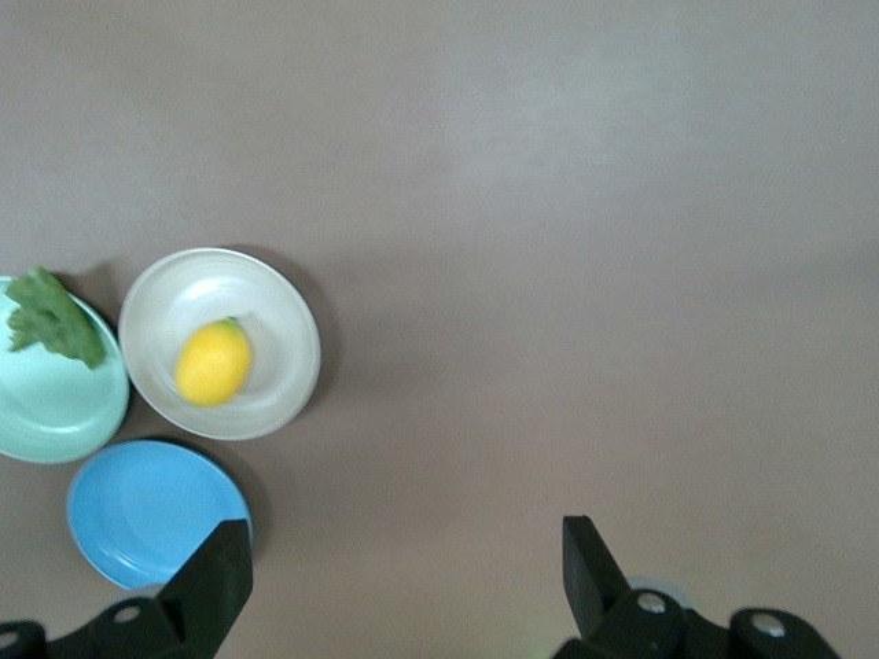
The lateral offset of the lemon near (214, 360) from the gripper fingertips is 0.196m left.
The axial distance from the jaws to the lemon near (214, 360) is 0.327m.
